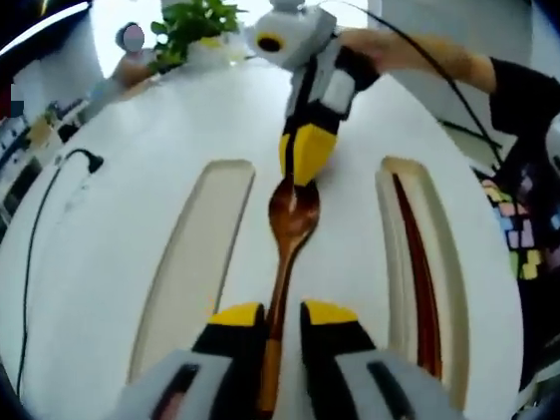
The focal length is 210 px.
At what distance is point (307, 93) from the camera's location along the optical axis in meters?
0.180

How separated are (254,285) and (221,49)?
808mm

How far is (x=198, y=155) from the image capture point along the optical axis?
0.237m

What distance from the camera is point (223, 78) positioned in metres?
0.492

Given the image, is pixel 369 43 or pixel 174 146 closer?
pixel 369 43

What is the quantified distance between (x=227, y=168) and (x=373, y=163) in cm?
15.8

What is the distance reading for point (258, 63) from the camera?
0.604m

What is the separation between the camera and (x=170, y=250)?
0.153 m

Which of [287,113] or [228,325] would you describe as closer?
[228,325]

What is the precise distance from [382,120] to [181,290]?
1.104ft

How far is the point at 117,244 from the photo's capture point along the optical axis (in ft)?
0.517

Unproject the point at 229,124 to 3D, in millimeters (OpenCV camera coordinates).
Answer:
(-75, -126, 283)

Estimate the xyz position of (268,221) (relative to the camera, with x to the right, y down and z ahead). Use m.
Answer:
(-0.009, 0.010, 0.167)

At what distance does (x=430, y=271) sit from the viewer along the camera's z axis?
4.87 inches

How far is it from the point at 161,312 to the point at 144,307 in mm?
16

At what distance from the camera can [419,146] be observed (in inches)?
9.04

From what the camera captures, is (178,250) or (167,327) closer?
(167,327)

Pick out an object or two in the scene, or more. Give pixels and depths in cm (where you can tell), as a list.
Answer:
- potted plant [193, 23]
- white table [109, 303]
- black cable [34, 233]
- brown wooden spoon [291, 213]: 15.9 cm
